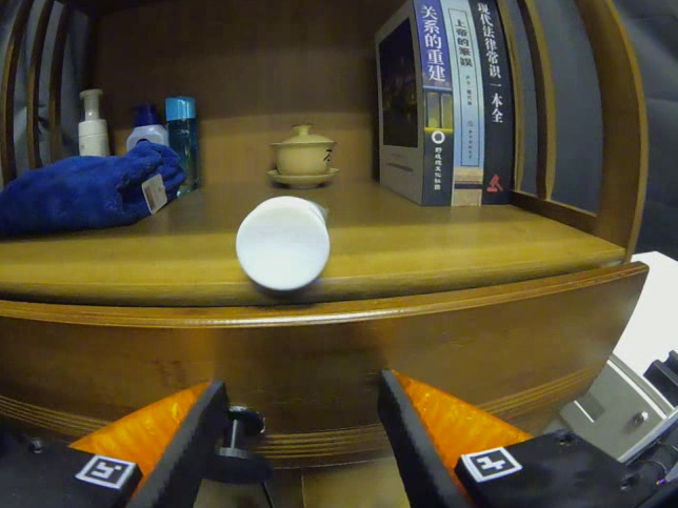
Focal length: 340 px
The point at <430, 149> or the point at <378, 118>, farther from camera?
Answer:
the point at <378, 118>
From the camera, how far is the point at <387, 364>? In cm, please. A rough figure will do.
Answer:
around 16 centimeters
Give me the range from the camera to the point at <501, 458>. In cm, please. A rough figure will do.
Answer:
around 7 centimeters
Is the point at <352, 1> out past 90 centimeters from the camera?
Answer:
no
